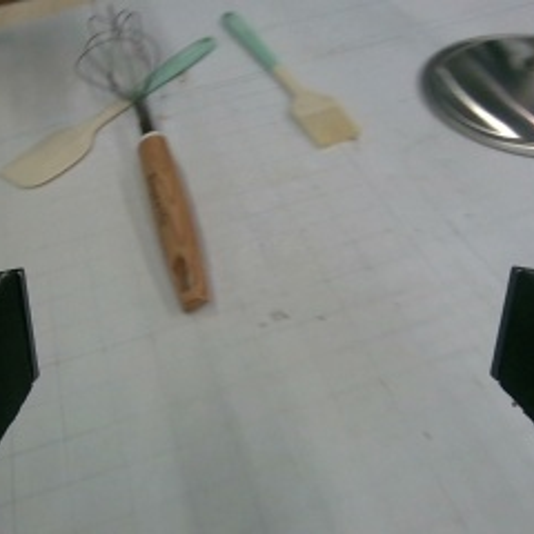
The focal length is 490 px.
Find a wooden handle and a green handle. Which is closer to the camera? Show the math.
Wooden handle: pixel (167, 190), depth ≈ 27.1 cm
Green handle: pixel (239, 27), depth ≈ 41.7 cm
Compare the depths: 27.1 < 41.7
Closer to the camera: wooden handle
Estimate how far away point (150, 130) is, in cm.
34.5
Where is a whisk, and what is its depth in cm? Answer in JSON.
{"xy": [119, 61], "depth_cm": 41.1}
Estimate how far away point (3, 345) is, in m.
0.080
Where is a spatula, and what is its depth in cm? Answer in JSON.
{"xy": [317, 112], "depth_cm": 33.0}
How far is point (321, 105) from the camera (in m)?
0.334
